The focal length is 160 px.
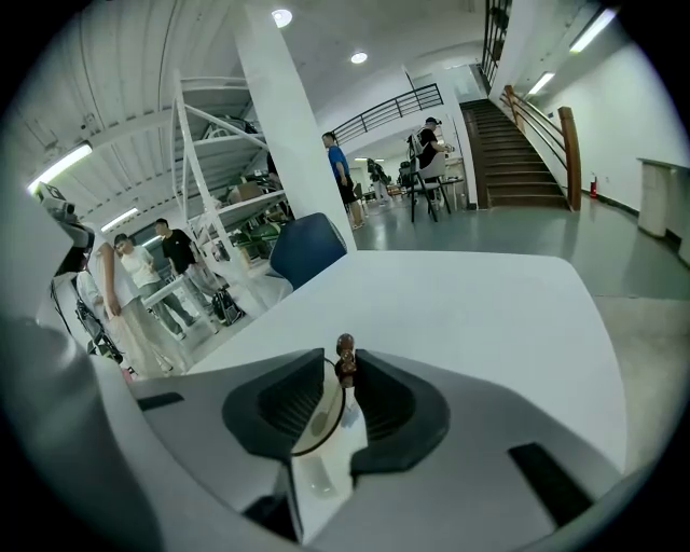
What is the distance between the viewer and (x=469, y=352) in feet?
0.525

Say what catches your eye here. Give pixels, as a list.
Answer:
- cup (314, 418)

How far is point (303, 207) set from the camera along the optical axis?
946mm

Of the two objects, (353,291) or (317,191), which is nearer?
(353,291)

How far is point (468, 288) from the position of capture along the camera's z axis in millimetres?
247

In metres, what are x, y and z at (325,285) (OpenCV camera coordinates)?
(-0.049, 0.030, 0.434)

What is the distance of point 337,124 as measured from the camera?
5.069 meters

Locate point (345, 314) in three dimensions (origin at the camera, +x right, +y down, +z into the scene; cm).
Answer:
(0.4, 7.7, 30.6)

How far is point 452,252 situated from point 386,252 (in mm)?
189

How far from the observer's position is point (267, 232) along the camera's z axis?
3.440ft

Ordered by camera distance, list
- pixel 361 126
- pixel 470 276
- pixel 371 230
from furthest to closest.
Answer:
pixel 361 126, pixel 371 230, pixel 470 276

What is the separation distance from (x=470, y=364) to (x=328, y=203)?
1015mm

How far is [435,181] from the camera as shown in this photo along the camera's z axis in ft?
6.081

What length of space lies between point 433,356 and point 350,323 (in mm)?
144

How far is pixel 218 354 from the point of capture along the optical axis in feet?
0.972

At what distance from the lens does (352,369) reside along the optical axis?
9.3cm

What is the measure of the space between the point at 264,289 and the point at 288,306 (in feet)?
5.468

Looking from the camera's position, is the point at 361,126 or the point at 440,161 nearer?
the point at 440,161
